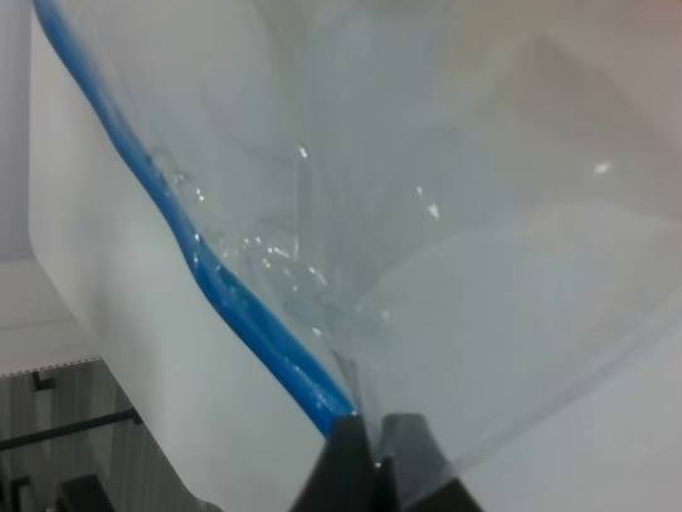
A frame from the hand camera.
Which of pixel (x=164, y=274) and pixel (x=604, y=341) is at the front, depth-wise? Pixel (x=604, y=341)
Please tell me whether pixel (x=98, y=152) or pixel (x=371, y=94) is farther from the camera. Pixel (x=98, y=152)
For this image, determine the depth of pixel (x=473, y=486). 28.5 centimeters
